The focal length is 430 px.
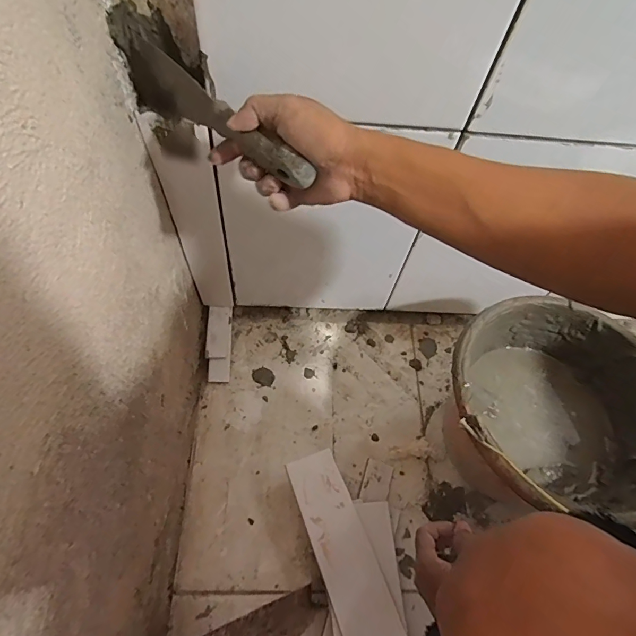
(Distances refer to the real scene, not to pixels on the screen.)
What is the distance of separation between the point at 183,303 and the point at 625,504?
60.2 centimetres

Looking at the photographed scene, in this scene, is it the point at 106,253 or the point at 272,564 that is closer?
the point at 106,253

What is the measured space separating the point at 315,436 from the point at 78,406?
15.08 inches

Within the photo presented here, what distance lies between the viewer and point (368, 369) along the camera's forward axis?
2.338ft

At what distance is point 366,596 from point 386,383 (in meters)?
0.299

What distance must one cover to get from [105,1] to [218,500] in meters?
0.568

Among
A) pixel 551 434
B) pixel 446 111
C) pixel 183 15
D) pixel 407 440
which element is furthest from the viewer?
pixel 407 440

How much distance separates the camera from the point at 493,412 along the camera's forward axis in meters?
0.592

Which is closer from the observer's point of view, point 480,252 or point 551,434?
point 480,252

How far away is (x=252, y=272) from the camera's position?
0.651 metres

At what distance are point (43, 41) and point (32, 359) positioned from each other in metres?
0.205

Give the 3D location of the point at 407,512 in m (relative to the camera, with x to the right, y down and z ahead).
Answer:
(0.127, 0.275, 0.606)

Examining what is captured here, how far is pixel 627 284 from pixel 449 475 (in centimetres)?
43.8

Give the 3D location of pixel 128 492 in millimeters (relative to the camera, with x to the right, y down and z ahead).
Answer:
(-189, 174, 427)

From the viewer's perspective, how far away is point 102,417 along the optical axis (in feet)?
1.215

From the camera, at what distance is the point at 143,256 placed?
1.482ft

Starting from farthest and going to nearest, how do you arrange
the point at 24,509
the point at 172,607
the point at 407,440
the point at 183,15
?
the point at 407,440 → the point at 172,607 → the point at 183,15 → the point at 24,509

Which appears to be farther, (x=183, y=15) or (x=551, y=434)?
(x=551, y=434)

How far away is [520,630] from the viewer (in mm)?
197

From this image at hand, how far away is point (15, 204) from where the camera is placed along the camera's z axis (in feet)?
0.827

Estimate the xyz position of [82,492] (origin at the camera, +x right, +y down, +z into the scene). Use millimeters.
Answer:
(-187, 139, 341)

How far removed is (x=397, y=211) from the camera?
0.328 metres

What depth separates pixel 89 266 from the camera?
342mm
